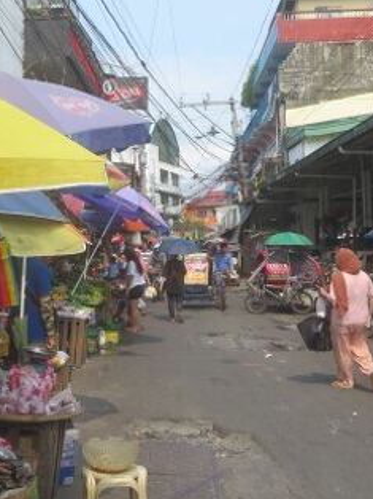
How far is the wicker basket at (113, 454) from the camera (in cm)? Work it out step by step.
Edges: (81, 454), (138, 454)
Real size ≈ 31.5 cm
Size in the image = 138 − 81 = 57 px
Focal length ≈ 760 px
Distance = focal length × real size / size in the image = 760 × 31.5 / 57 = 420.0 cm
